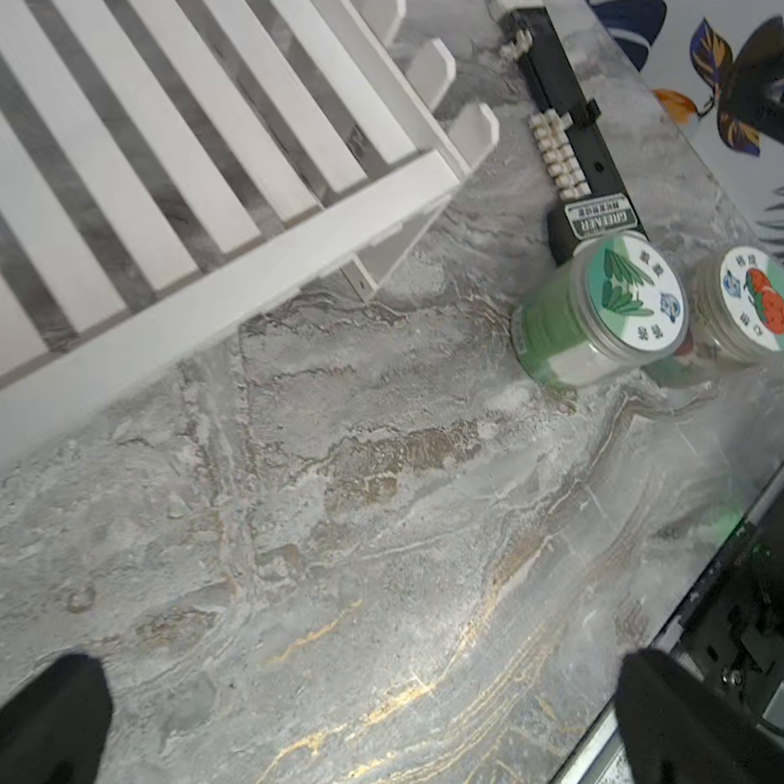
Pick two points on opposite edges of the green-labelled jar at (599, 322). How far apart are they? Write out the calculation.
Actual span ~ 7.7 cm
Edges: (577, 252), (615, 372)
Span in pixels = sqrt((615 - 577)**2 + (372 - 252)**2) = 126 px
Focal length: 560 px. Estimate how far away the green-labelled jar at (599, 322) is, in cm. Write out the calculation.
Distance = focal length * actual span / span in pixels = 560 * 7.7 / 126 = 34.2 cm
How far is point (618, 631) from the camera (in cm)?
38.6
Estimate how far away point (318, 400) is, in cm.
36.5
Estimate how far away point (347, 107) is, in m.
0.28
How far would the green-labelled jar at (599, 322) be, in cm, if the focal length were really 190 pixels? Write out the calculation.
Distance = focal length * actual span / span in pixels = 190 * 7.7 / 126 = 11.6 cm
